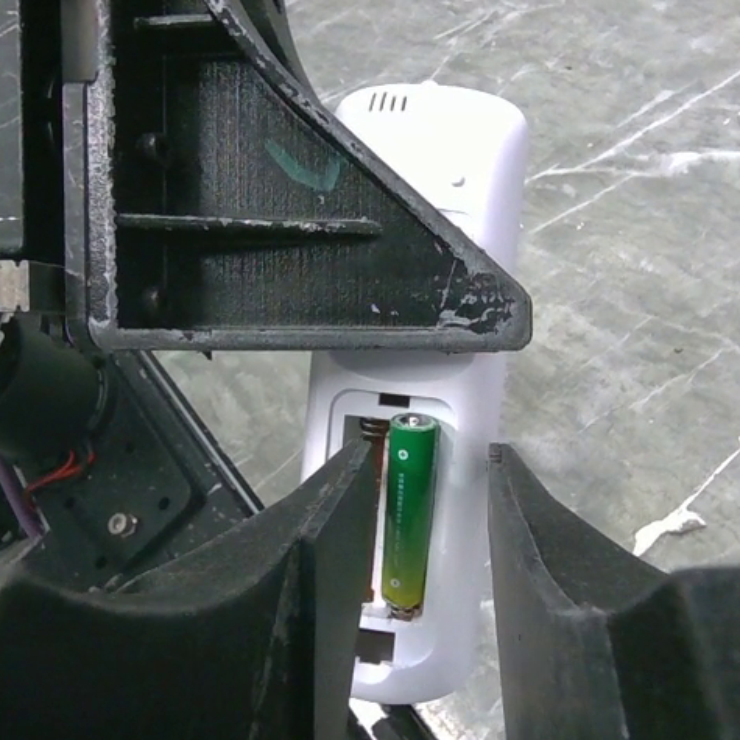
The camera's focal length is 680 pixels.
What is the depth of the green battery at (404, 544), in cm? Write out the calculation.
Real span ~ 4.6 cm
Edges: (400, 617), (414, 413)
Span in the image = sqrt((414 - 400)**2 + (617 - 413)**2) = 204 px
Distance = focal length * real span / span in the image = 680 * 4.6 / 204 = 15.3 cm
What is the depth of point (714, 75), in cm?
34.8
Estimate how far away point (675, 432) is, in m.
0.282
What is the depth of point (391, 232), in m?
0.135
